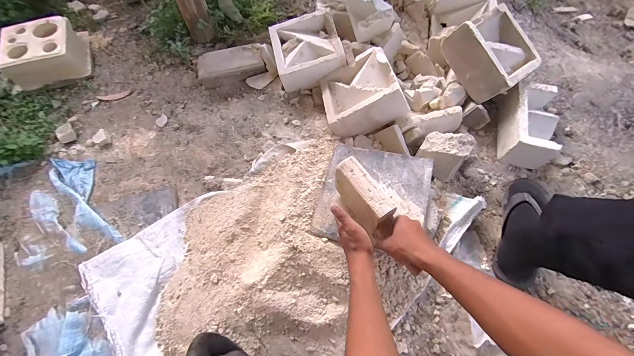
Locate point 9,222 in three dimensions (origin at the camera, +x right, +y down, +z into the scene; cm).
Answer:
(-81.0, 11.7, 76.1)

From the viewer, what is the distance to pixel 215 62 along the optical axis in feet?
3.000

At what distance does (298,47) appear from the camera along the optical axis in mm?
868

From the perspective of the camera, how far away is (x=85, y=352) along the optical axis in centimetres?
60.7

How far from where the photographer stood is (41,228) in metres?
0.758

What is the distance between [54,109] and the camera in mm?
975

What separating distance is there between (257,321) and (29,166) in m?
0.846

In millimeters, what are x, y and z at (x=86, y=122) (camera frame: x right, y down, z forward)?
(-752, -181, 943)

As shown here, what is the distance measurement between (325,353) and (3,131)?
42.15 inches

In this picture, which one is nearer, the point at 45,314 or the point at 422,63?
the point at 45,314

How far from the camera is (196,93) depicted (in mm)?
944

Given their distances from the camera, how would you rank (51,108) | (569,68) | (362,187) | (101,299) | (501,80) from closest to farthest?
(362,187) → (101,299) → (501,80) → (569,68) → (51,108)

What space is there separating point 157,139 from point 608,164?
1247 millimetres

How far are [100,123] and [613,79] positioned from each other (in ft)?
5.248

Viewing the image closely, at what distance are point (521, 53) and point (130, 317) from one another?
116.3cm

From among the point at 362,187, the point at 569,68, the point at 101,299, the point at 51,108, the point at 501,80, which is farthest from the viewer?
the point at 51,108

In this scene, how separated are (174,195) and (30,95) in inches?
28.31

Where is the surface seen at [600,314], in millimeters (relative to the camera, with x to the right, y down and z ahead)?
(577, 278, 589)

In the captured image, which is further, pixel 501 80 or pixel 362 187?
pixel 501 80

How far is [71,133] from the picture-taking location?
2.935ft

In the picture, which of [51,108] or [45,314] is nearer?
[45,314]

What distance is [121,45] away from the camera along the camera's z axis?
1109 mm

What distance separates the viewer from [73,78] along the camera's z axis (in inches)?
40.26
